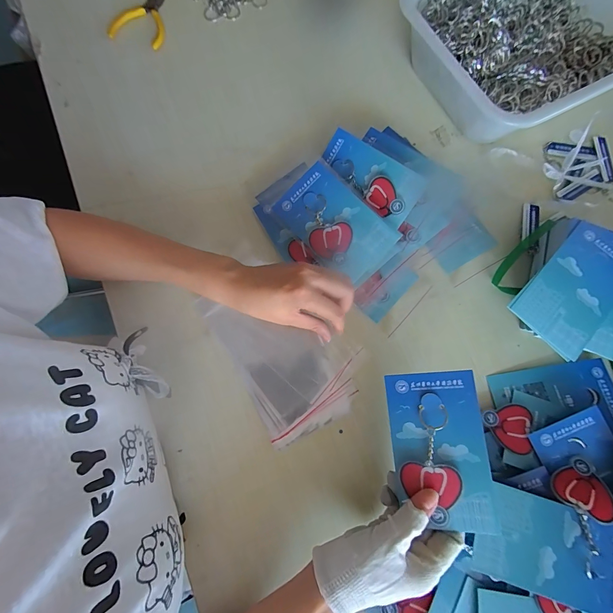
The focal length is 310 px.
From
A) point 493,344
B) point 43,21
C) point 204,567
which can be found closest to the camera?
point 204,567

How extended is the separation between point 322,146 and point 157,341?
0.315m

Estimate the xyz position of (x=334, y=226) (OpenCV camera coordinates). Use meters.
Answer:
(0.033, -0.094, 0.368)

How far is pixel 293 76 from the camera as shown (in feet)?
1.849

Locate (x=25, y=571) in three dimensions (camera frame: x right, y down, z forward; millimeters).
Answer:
(-139, 131, 156)

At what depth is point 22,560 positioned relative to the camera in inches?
6.20

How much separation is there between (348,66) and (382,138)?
0.860 feet

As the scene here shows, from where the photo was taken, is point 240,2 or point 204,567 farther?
point 240,2

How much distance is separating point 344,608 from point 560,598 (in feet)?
0.665

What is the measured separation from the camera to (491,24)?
388mm

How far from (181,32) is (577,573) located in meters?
0.806

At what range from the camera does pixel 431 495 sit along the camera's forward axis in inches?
10.73

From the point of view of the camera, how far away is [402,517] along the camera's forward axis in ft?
0.864

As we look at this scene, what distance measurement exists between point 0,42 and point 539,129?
1.776 metres

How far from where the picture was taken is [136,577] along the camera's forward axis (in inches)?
8.16

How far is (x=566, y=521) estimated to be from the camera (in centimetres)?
29.9

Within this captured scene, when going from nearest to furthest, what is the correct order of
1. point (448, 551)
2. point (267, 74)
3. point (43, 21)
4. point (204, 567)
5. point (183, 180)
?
point (448, 551), point (204, 567), point (183, 180), point (267, 74), point (43, 21)

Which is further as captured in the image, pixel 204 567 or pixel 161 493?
pixel 204 567

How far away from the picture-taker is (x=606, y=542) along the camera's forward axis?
291mm

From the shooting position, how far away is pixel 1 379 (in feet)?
0.632

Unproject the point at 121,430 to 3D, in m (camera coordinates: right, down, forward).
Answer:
(-0.144, 0.097, 0.246)

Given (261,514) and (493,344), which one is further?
(493,344)

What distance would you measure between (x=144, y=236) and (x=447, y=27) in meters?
0.442
